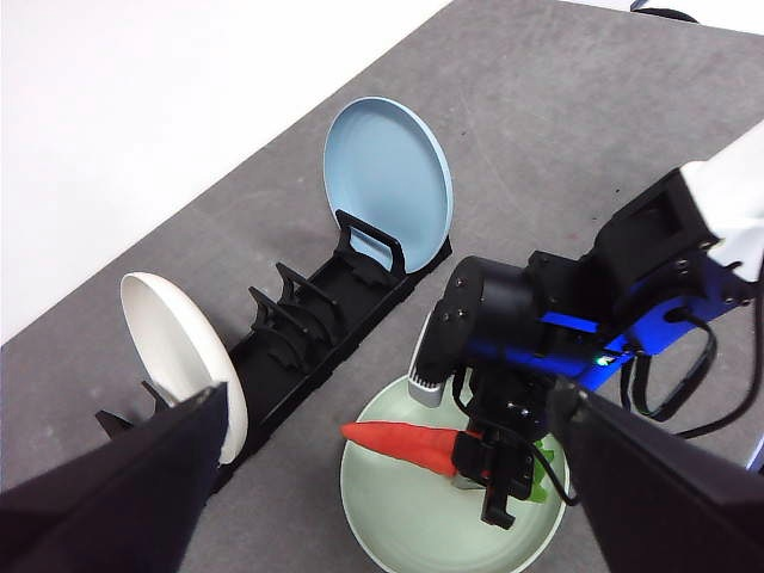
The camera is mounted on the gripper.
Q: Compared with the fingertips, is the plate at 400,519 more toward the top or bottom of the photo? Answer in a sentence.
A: The plate at 400,519 is nearer the bottom of the photo than the fingertips.
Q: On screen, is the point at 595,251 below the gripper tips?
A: No.
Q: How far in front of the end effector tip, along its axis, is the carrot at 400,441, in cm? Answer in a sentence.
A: Looking down the gripper's axis, the fingertips are behind the carrot at 400,441 by 23.3 cm.
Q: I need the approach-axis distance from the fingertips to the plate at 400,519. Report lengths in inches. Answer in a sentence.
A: Along the tool axis, the plate at 400,519 sits beyond the tool tip by 10.1 in.
